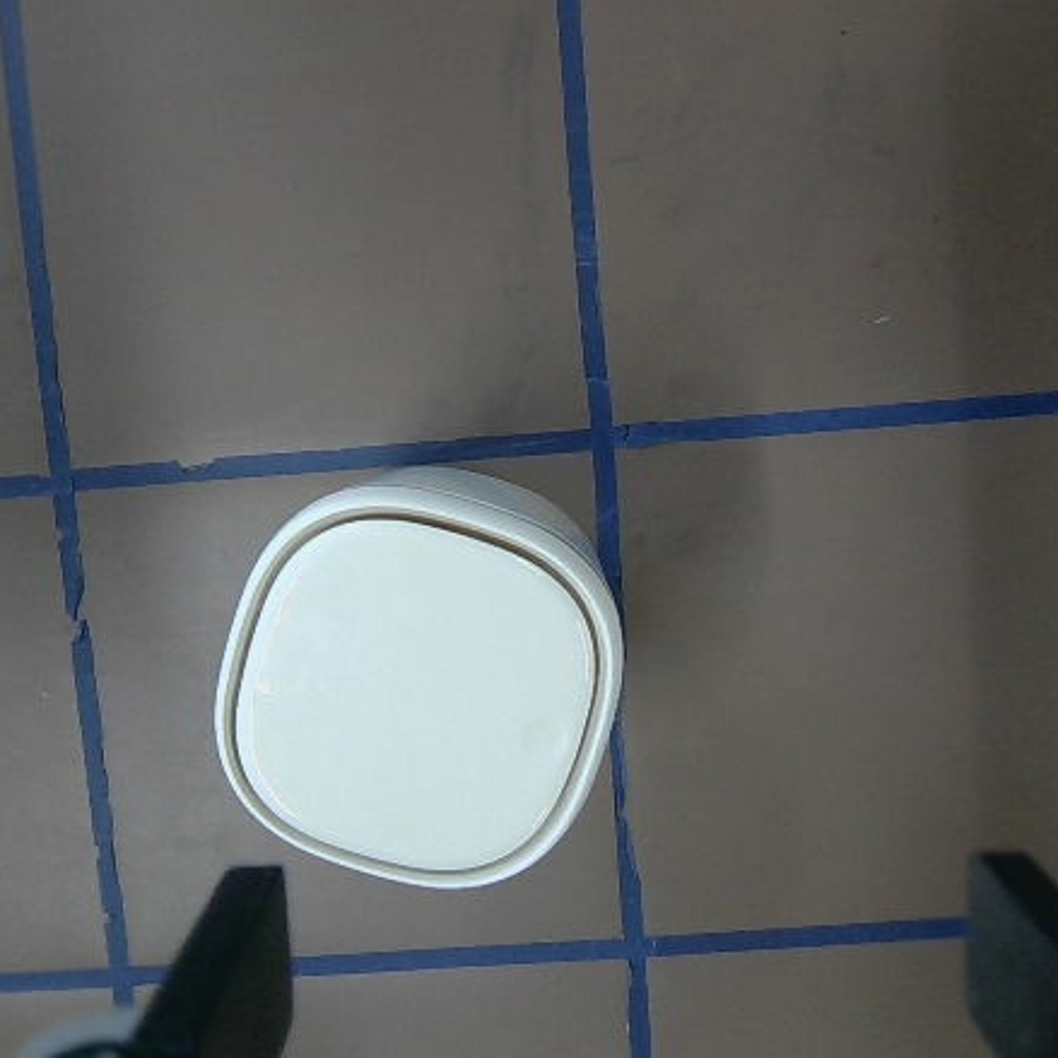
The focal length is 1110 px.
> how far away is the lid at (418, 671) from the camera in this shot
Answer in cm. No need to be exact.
37 cm
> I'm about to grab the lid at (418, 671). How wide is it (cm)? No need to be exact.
13 cm
